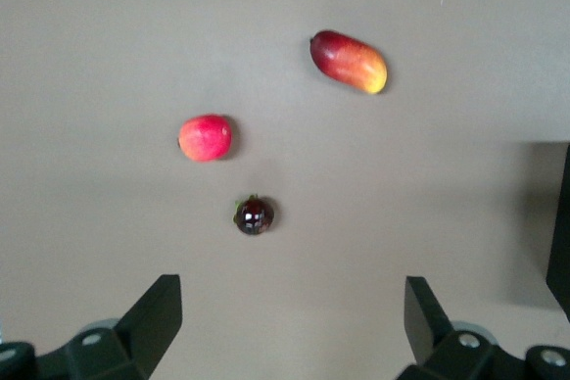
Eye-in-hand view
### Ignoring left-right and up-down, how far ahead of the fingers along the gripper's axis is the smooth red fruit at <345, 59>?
0.372 metres

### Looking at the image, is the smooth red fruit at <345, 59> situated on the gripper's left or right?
right

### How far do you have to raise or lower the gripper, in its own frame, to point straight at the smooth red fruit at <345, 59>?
up: 0.158 metres

